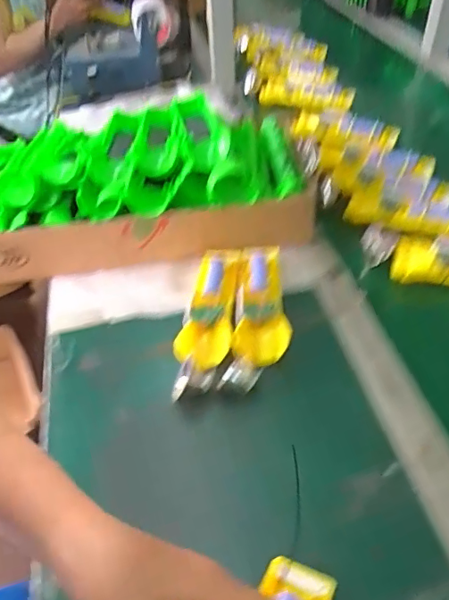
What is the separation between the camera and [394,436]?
41.7 centimetres

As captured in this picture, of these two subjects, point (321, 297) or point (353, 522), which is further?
point (321, 297)

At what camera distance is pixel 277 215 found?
59.7 cm

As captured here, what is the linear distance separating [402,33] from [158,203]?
1.061 meters

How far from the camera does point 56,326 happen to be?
54.4cm

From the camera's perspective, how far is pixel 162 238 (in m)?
0.590

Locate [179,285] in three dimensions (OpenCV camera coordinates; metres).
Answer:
(-0.050, -0.015, 0.560)

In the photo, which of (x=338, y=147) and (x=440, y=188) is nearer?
(x=440, y=188)

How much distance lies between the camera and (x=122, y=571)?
240mm

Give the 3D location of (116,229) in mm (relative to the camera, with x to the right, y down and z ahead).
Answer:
(-119, -76, 561)

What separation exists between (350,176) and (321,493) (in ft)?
1.562

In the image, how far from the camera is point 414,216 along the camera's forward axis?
64.2 cm

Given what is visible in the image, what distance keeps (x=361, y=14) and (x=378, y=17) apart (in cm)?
5.5

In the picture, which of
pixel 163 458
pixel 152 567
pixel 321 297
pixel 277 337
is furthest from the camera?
pixel 321 297

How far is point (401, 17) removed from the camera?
1330mm

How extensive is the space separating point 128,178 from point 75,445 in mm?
299

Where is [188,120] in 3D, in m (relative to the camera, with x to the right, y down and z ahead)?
(-0.043, -0.211, 0.624)

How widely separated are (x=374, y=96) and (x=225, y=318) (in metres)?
1.105

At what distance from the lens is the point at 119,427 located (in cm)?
44.7

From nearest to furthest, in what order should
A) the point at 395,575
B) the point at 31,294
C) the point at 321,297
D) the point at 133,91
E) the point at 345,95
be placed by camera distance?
the point at 395,575 < the point at 321,297 < the point at 31,294 < the point at 345,95 < the point at 133,91

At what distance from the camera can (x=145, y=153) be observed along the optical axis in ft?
1.904

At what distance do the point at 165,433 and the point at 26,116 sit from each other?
1198 mm

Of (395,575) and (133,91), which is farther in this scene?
(133,91)
